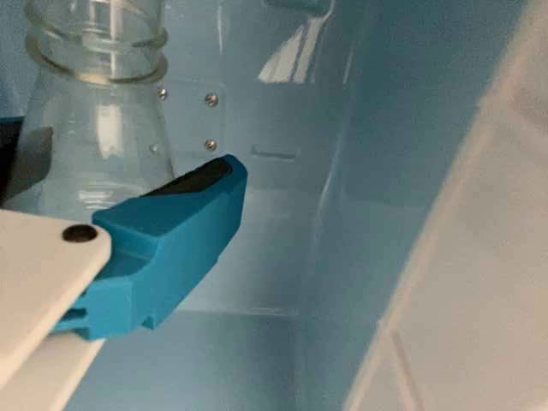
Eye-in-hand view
Which of these is closer to the viewer: pixel (x=183, y=69) or pixel (x=302, y=234)?
(A) pixel (x=302, y=234) (B) pixel (x=183, y=69)
(B) pixel (x=183, y=69)
Is it pixel (x=425, y=300) or pixel (x=274, y=317) that's farther from the camera?
(A) pixel (x=425, y=300) (B) pixel (x=274, y=317)
(B) pixel (x=274, y=317)
How far off is pixel (x=372, y=28) from whoever took this picture?
(A) 0.144 m (B) 0.207 m
(B) 0.207 m
Estimate depth: pixel (x=342, y=71).
(A) 0.223 m (B) 0.380 m
(A) 0.223 m
Depth estimate for pixel (x=243, y=142), please.
(A) 0.121 m (B) 0.247 m (C) 0.029 m (D) 0.060 m
(B) 0.247 m
For the log: distance between pixel (x=183, y=69) and pixel (x=274, y=317)?
(A) 0.393 m (B) 0.217 m (C) 0.120 m (D) 0.712 m
(B) 0.217 m
